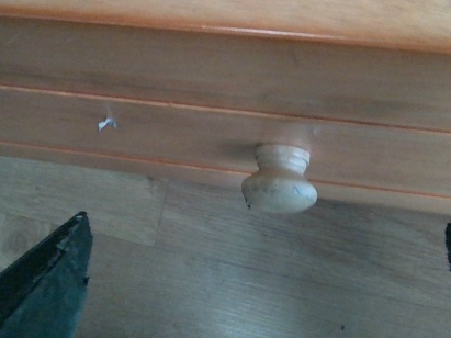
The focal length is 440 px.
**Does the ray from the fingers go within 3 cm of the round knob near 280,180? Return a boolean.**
true

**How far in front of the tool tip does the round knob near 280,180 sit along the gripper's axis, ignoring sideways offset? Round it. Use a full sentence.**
Depth-wise, along the approach, the round knob near 280,180 lies in front of the fingers by 3 cm.

